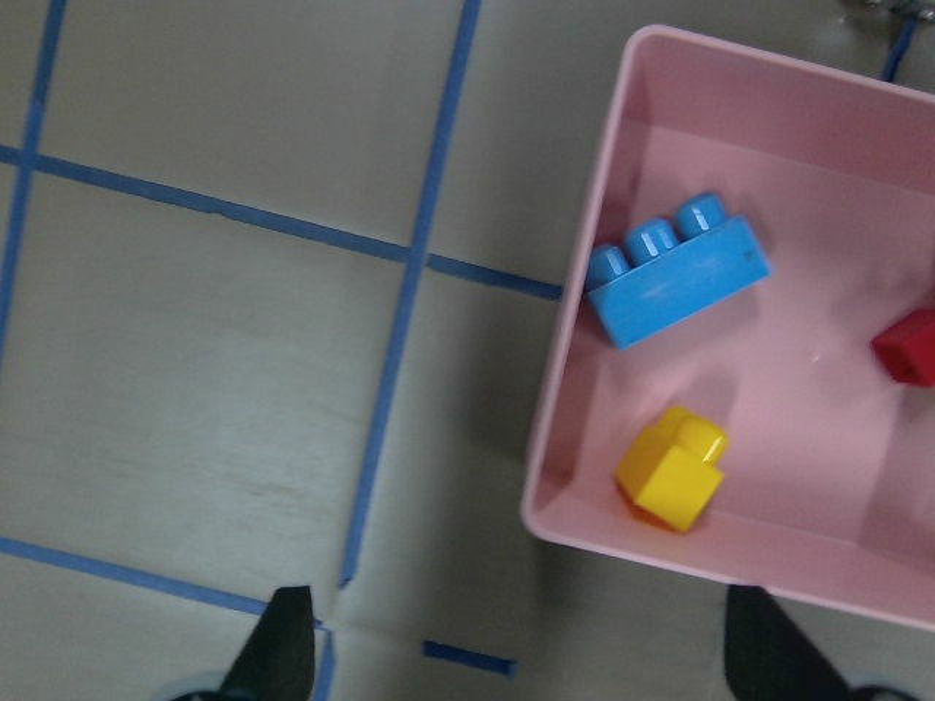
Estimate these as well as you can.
1. Give me the fingertip distance to the red block. (Unit: metres) Round it.
0.33 m
